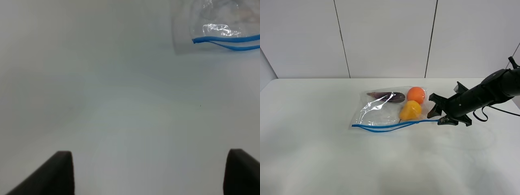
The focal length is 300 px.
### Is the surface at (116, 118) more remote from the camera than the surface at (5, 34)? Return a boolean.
False

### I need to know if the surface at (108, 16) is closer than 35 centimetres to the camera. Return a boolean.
False

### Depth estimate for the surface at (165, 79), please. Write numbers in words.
Forty-four centimetres

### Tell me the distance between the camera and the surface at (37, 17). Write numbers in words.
Fifty centimetres

